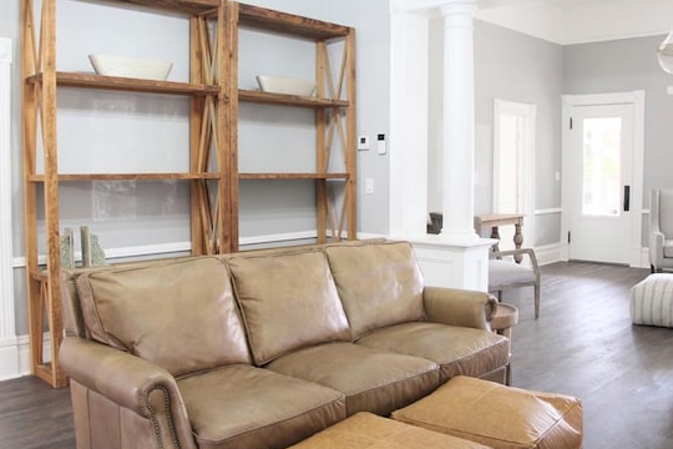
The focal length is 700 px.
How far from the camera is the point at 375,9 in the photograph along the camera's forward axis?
5.36 m

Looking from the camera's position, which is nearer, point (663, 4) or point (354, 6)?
point (354, 6)

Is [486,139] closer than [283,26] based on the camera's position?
No

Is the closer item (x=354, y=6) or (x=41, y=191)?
(x=41, y=191)

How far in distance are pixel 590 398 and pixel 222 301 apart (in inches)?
81.9

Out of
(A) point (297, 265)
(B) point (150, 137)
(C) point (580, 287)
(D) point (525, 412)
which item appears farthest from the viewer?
(C) point (580, 287)

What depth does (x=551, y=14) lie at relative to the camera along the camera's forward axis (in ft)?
28.1

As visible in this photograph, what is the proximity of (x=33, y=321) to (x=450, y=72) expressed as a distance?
3175 millimetres

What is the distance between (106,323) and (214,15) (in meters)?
2.80

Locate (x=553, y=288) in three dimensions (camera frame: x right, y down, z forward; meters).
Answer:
(2.19, 0.65, 7.02)

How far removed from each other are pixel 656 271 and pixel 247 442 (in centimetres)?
652

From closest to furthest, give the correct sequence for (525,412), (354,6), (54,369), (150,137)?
(525,412) < (54,369) < (150,137) < (354,6)

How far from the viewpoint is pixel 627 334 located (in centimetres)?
514

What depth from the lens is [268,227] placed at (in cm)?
541

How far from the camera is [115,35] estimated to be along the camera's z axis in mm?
4474

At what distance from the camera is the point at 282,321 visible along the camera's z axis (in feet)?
9.92

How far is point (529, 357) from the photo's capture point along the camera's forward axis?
4494 millimetres

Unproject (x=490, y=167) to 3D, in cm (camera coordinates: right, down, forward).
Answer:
(167, -62, 756)

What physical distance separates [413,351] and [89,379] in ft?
4.48

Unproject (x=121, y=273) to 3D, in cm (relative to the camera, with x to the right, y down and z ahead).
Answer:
(-83, 19, 272)

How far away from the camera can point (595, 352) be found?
183 inches

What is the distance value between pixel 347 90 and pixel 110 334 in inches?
132

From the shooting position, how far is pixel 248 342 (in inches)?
116
